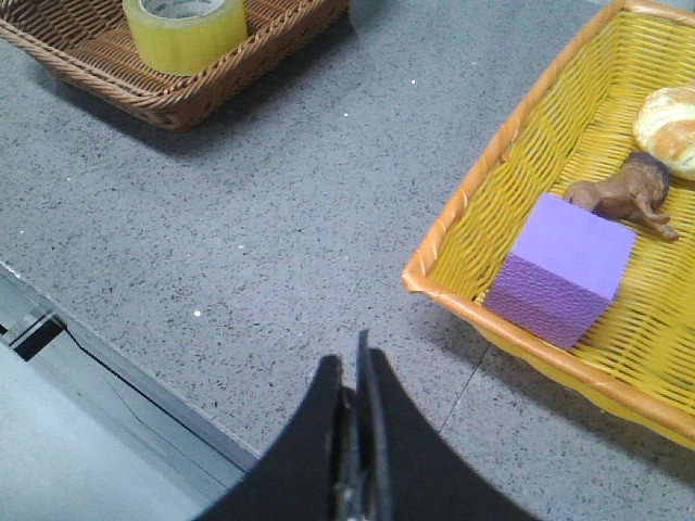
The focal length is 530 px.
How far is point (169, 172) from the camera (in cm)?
45.2
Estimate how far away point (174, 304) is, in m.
0.371
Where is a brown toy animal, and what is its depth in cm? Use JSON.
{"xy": [623, 191], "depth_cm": 39.3}
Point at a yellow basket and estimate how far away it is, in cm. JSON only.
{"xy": [478, 216], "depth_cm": 35.7}
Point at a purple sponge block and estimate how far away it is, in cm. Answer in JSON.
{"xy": [560, 270], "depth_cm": 30.1}
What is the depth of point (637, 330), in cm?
35.0
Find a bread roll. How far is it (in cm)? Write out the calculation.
Position in the image: (671, 115)
Edges: (664, 88), (664, 164)
Apparent span = 164 - 88 = 76 px
Actual span ≈ 6.4 cm
Depth = focal length × actual span / apparent span = 530 × 6.4 / 76 = 44.6 cm
